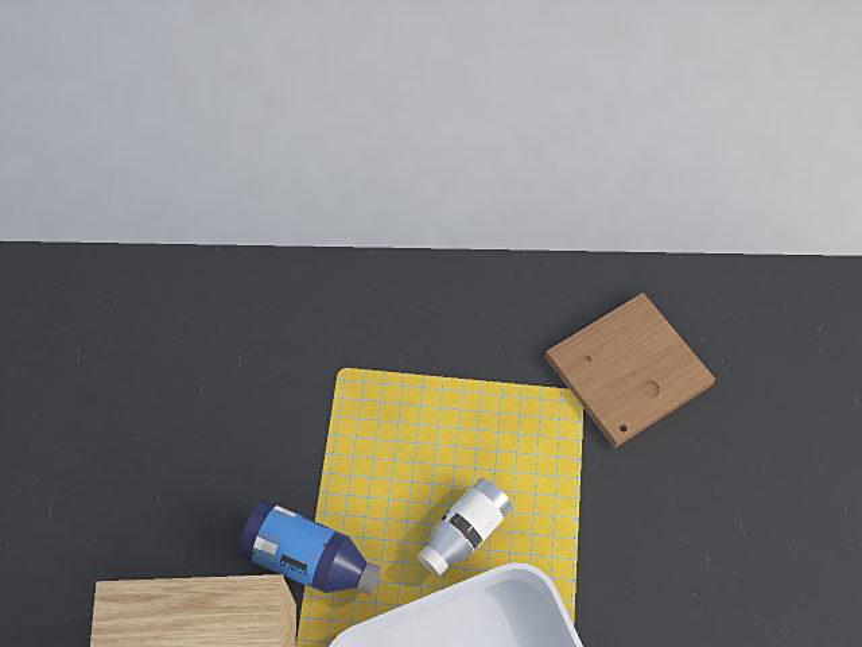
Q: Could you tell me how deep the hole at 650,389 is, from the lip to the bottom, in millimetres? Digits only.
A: 4
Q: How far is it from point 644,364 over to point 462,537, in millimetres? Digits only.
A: 287
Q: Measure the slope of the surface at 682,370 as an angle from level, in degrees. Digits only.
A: 0
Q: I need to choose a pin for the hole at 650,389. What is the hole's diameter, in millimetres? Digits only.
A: 20
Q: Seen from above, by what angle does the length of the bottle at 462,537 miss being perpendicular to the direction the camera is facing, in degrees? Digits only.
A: 47
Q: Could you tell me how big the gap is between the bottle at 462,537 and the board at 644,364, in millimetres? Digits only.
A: 136
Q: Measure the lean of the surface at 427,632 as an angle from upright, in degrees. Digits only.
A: 90
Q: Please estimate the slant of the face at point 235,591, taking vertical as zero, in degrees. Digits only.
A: 90
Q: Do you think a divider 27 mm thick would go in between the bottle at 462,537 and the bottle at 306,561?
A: yes
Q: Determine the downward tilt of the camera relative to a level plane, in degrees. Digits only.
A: 63
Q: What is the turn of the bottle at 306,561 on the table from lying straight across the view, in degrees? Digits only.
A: 23
